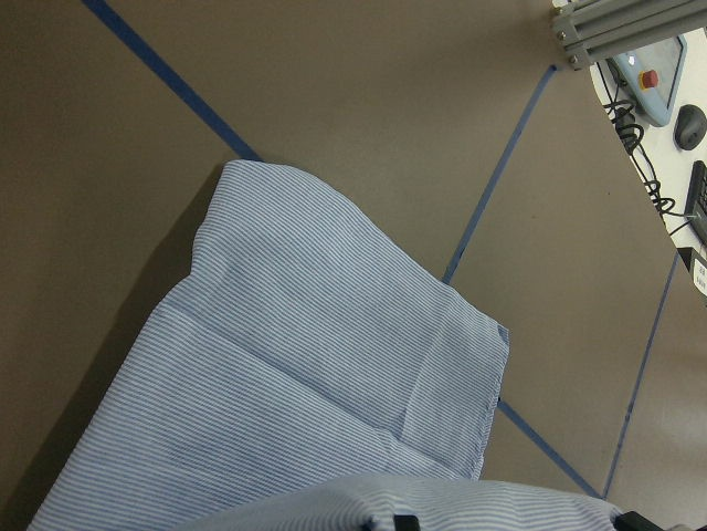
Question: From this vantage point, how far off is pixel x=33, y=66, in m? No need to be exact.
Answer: 0.27

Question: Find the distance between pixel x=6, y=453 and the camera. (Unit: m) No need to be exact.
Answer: 0.26

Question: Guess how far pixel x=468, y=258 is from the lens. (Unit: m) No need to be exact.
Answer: 0.48

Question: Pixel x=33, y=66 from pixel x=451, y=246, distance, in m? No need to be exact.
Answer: 0.34

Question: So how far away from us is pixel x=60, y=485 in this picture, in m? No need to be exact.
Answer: 0.26

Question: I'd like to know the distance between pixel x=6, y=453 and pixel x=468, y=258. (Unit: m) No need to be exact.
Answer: 0.38

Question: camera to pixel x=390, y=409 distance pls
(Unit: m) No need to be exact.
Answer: 0.40

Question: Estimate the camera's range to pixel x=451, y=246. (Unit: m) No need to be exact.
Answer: 0.47

